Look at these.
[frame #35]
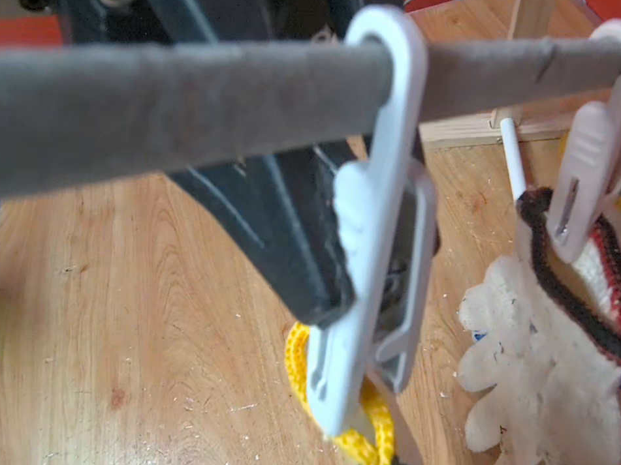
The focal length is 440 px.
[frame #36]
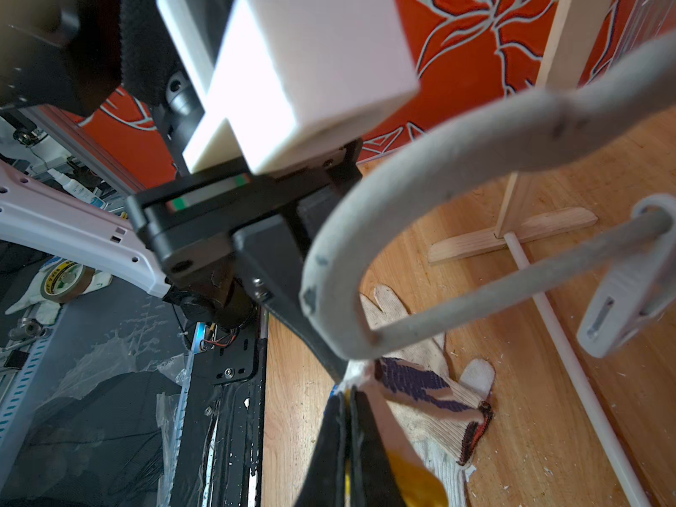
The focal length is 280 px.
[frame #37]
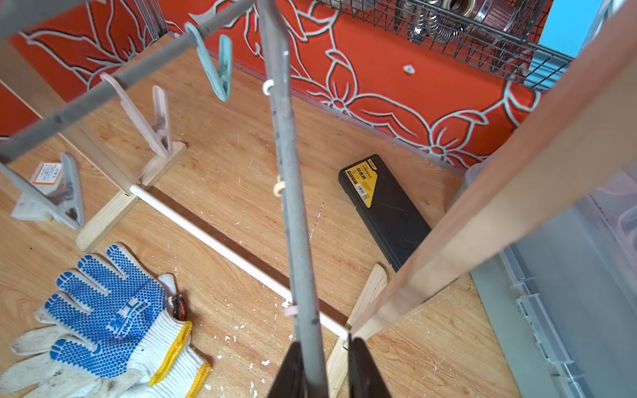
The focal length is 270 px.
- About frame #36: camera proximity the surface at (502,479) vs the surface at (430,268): the surface at (502,479)
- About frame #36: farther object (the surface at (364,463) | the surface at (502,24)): the surface at (502,24)
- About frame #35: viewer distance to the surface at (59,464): 0.36m
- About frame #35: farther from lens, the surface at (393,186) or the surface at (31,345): the surface at (31,345)
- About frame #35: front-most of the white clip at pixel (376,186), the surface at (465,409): the white clip at pixel (376,186)
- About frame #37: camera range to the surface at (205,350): 0.39m
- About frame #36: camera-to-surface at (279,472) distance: 0.34m
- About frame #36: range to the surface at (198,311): 0.39m
